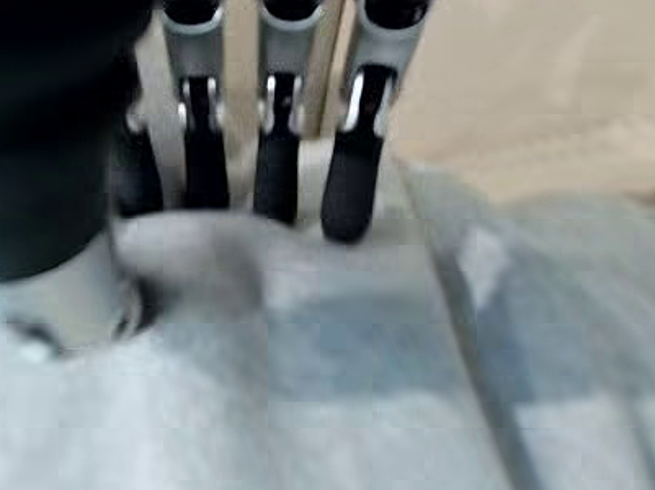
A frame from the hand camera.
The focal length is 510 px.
Using depth, how far is the spot at (x=350, y=72) from the spot at (x=87, y=204)? In millimetres, please. Reply in plain English.
That's roughly 76 mm.
From where this photo was taken, how far away is the spot at (x=350, y=72)? In millimetres, please. Reply in plain English.
Its depth is about 121 mm.
Camera-to-spot at (x=87, y=204) range? In millimetres, please. Reply in plain English.
63 mm, roughly.
